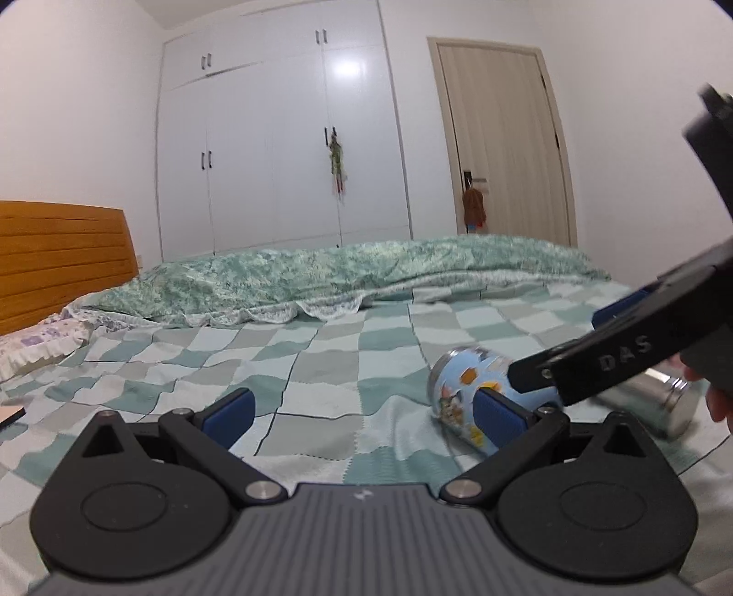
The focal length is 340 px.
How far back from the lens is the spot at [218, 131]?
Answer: ~193.7 cm.
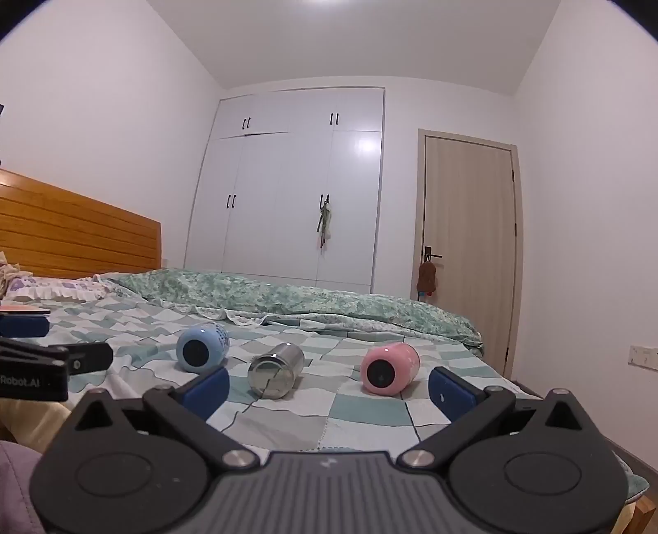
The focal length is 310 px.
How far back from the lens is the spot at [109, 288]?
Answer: ~117.8 cm.
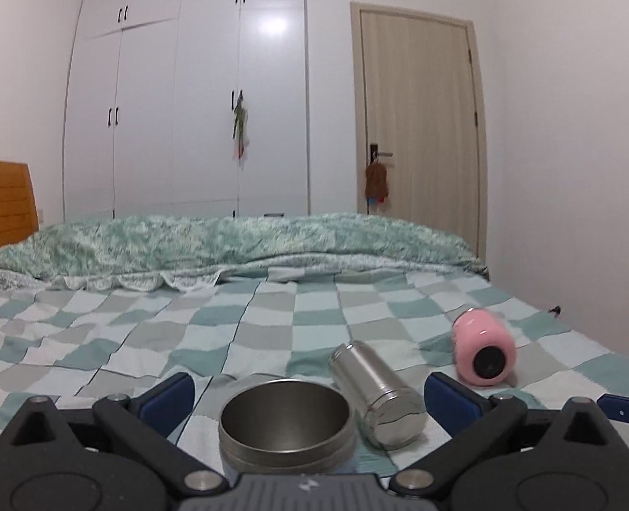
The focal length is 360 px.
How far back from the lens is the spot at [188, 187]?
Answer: ~212.1 cm.
